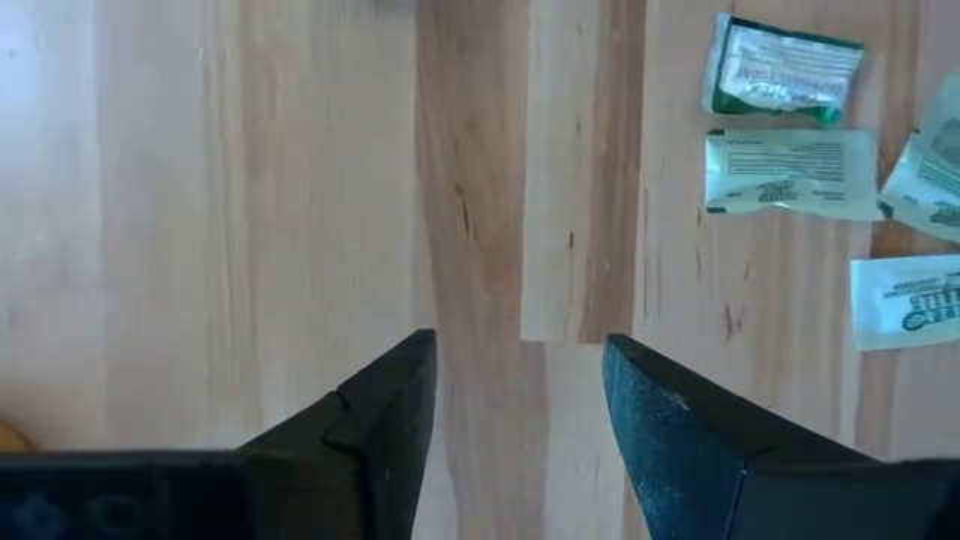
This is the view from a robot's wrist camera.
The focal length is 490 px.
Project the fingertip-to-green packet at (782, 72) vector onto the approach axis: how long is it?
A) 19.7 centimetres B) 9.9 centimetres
B)
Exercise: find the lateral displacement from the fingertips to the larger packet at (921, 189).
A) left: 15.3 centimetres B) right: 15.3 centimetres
B)
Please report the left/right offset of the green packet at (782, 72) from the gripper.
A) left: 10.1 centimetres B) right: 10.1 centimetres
B)
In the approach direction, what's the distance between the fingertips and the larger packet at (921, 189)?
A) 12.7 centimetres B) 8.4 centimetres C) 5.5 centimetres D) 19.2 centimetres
B)
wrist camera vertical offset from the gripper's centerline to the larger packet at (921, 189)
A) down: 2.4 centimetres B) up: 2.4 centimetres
B)
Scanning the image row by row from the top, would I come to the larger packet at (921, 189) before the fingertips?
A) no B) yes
B)
